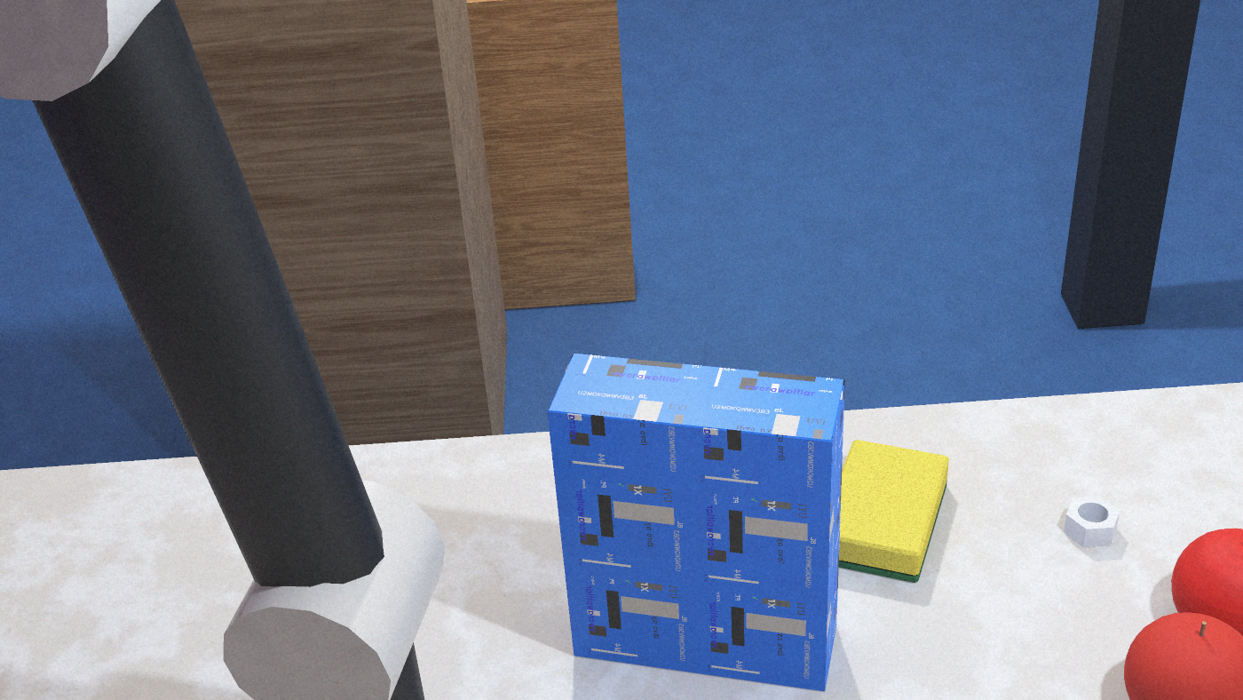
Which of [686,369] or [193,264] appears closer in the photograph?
[193,264]

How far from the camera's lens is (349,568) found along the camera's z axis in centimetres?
76.5

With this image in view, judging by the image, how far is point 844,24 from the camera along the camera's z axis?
323.9 cm

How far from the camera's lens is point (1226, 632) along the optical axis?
898 millimetres

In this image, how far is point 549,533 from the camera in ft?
3.614

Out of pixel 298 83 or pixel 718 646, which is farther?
pixel 298 83

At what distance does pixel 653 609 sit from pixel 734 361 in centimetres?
135.7

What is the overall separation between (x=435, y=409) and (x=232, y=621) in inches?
47.53

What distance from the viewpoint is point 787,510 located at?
0.886 meters

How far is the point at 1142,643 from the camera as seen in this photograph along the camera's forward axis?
2.986ft

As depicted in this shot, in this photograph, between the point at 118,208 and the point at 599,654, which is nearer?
the point at 118,208

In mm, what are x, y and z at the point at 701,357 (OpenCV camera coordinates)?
(121, 11, 2314)

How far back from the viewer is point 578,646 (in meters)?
0.998

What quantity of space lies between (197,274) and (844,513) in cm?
54.1

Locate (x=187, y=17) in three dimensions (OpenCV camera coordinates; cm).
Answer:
(-46.5, -35.6, 165.2)

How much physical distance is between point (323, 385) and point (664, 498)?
0.243m

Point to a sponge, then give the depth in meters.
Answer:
[889,508], 1.061 meters

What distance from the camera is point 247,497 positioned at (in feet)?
2.389
